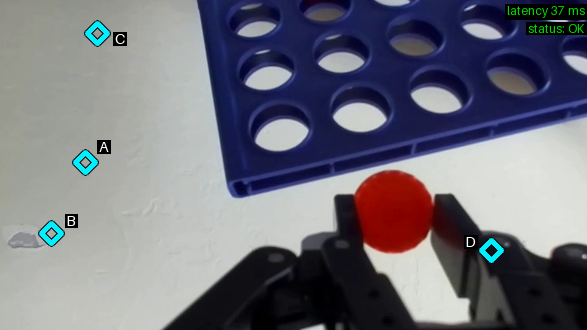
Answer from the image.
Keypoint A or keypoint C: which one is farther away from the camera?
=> Looks like keypoint C.
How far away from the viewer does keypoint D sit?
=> 11.9 centimeters.
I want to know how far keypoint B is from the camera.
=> I'd estimate 24.6 centimeters.
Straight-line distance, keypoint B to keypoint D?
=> They're about 22.3 centimeters apart.
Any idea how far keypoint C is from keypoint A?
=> ~10.3 centimeters
